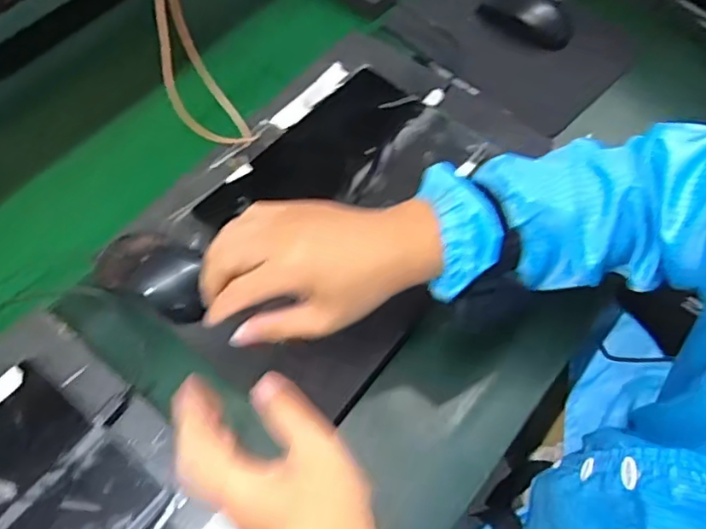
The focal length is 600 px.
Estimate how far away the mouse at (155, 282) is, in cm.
52.1
